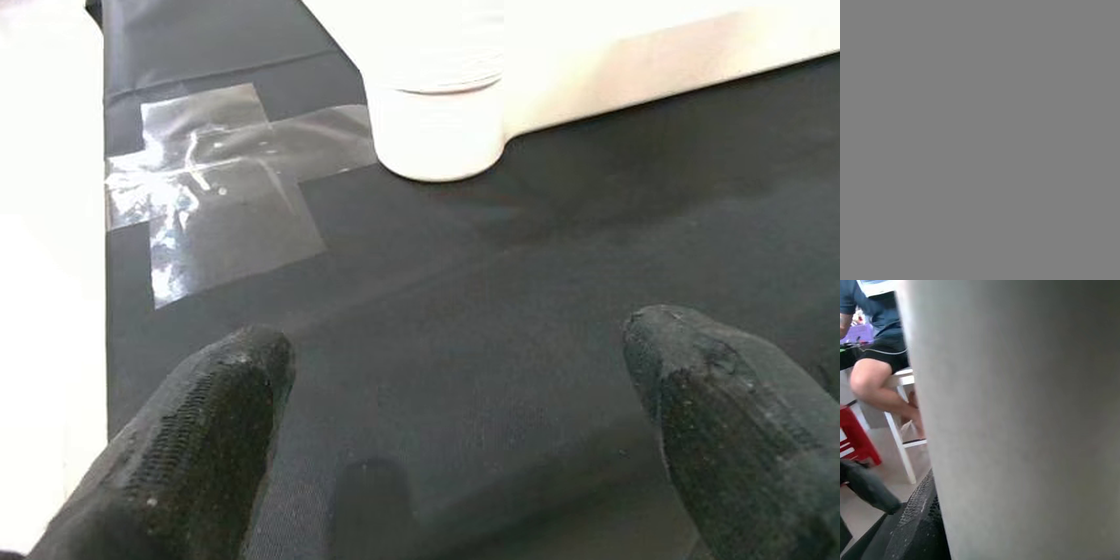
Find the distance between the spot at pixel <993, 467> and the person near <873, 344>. 118.5 cm
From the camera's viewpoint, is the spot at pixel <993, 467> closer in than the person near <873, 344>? Yes
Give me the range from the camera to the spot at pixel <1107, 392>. 4.3 cm
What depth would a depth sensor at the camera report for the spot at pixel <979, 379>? 4.6 cm
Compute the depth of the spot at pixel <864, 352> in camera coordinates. 106.6 cm
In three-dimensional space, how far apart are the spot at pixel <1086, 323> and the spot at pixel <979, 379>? 2.2 cm
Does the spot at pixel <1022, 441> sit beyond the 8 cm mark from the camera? No
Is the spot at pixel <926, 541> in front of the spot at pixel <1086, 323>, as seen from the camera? No
